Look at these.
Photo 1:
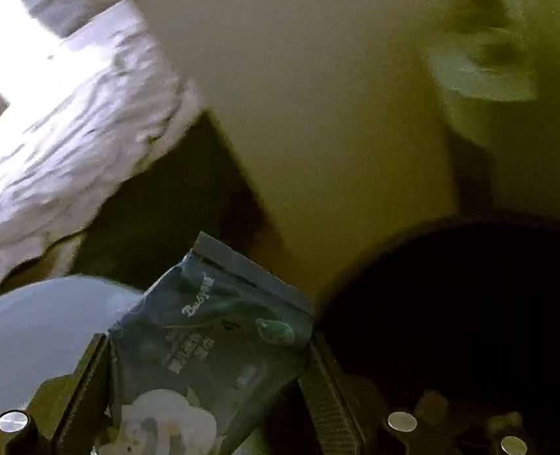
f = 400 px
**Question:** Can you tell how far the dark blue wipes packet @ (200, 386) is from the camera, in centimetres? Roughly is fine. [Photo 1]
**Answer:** 10 centimetres

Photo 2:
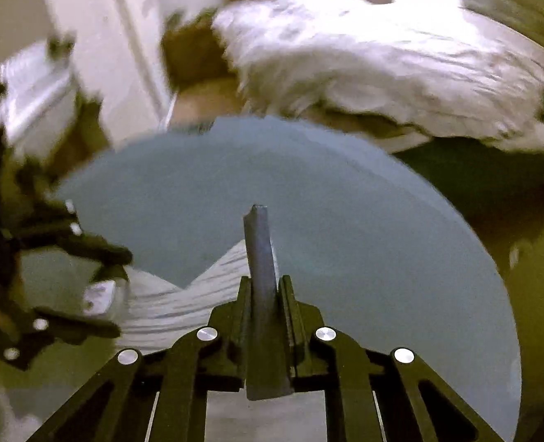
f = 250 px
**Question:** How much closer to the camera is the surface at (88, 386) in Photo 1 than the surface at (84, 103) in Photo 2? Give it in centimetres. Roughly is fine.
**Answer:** 48 centimetres

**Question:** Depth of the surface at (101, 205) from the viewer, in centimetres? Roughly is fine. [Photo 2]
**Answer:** 23 centimetres

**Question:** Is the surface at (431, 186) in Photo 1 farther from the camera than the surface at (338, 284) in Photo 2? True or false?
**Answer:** true

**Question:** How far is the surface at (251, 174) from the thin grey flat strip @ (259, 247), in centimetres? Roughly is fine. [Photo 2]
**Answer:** 12 centimetres

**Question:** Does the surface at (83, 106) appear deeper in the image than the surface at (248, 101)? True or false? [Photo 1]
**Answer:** true

